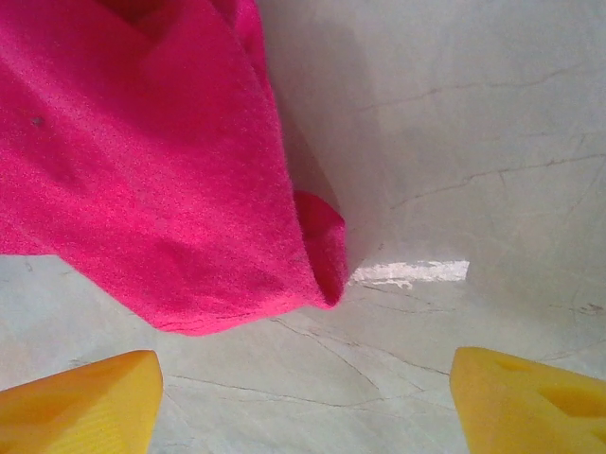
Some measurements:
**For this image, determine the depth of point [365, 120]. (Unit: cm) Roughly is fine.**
10 cm.

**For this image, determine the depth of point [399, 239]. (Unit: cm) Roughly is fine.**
11 cm.

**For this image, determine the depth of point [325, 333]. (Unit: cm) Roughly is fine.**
14 cm.

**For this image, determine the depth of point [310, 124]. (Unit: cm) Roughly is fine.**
11 cm.

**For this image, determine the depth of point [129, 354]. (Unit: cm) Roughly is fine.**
9 cm.

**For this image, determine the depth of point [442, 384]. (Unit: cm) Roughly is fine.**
12 cm.

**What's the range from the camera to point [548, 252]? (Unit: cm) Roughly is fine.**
9 cm.

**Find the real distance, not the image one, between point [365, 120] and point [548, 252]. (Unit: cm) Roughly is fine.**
6 cm.

